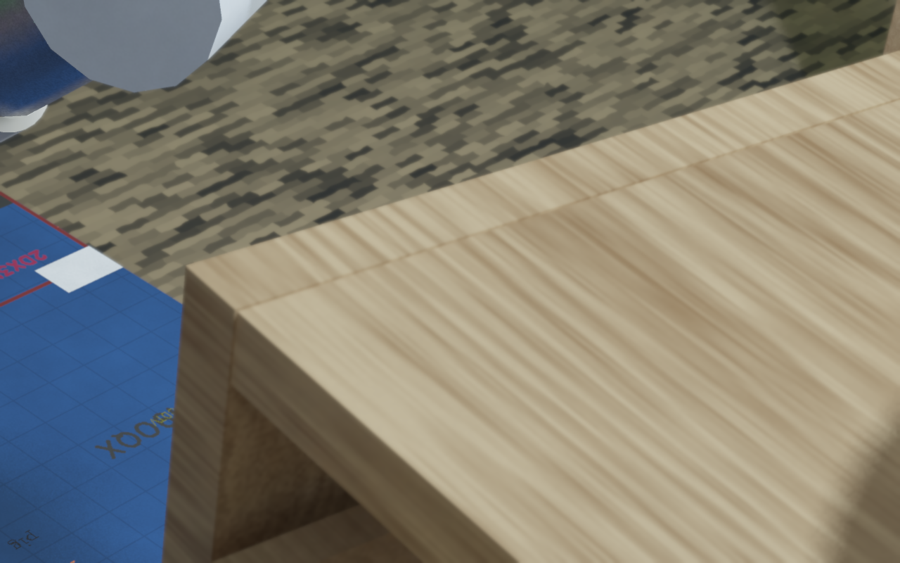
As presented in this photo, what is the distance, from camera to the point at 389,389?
335mm

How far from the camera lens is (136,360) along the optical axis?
107.0cm

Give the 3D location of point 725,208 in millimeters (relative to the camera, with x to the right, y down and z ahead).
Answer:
(45, -12, 389)

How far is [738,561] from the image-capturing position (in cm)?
31.3

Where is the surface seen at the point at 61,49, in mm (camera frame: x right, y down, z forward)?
(-101, -60, 620)

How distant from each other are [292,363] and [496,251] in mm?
46

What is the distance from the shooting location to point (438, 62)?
2.856 meters

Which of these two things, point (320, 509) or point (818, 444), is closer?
point (818, 444)

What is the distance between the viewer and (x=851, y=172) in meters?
0.405

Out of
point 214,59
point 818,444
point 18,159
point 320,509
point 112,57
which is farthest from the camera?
point 214,59

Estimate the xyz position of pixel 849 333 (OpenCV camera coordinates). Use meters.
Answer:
(0.061, 0.008, 0.362)

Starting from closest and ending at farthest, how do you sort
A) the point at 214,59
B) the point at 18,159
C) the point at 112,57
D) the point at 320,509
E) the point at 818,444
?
the point at 818,444, the point at 320,509, the point at 112,57, the point at 18,159, the point at 214,59

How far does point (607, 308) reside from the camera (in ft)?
1.180

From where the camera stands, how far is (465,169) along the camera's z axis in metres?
2.652

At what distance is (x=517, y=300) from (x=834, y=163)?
77 mm

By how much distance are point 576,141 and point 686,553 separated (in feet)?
7.987

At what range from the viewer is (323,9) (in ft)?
9.624

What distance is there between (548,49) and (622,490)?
261.9cm

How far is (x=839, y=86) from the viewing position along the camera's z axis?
0.430m

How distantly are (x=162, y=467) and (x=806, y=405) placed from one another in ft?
2.259

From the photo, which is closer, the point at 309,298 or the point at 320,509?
the point at 309,298

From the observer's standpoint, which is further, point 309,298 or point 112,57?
point 112,57

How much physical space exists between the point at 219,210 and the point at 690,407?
86.29 inches
